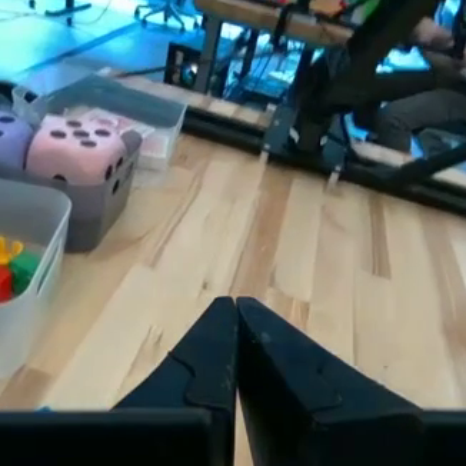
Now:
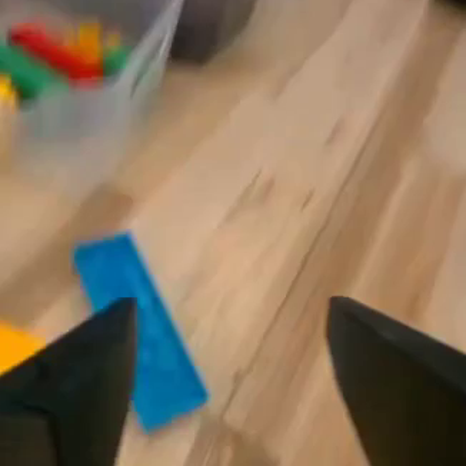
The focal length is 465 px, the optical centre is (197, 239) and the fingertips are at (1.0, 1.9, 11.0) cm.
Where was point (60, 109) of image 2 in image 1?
out of view
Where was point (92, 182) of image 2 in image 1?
[12, 367]
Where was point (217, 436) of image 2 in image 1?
out of view
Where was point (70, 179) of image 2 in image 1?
out of view
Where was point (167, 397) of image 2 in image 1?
out of view
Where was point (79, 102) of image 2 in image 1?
out of view
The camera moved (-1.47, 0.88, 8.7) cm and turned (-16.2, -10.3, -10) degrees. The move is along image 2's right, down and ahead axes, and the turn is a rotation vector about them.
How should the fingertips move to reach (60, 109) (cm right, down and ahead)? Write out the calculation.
In image 1: out of view, so can't triangulate
Depth by eye ≈ 21.9 cm
Right of the camera = (x - centre x) · depth / focal length = (60 - 197) · 21.9 / 465 = -6.5 cm
Down from the camera = (y - centre y) · depth / focal length = (109 - 239) · 21.9 / 465 = -6.1 cm
From the fingertips = (right, down, depth) - fingertips = (-6.5, -6.1, 21.9) - (1.0, 1.9, 11.0) = (-7.5, -8.0, 10.9) cm
Between the fingers? no
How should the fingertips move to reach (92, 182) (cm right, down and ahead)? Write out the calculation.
In image 1: (12, 367)
Lens distortion: small, but the point shifts too little to triangulate reliably
Depth by eye ≈ 28.3 cm
Right of the camera = (x - centre x) · depth / focal length = (92 - 197) · 28.3 / 465 = -6.4 cm
Down from the camera = (y - centre y) · depth / focal length = (182 - 239) · 28.3 / 465 = -3.5 cm
From the fingertips = (right, down, depth) - fingertips = (-6.4, -3.5, 28.3) - (1.0, 1.9, 11.0) = (-7.4, -5.4, 17.3) cm
Between the fingers? no
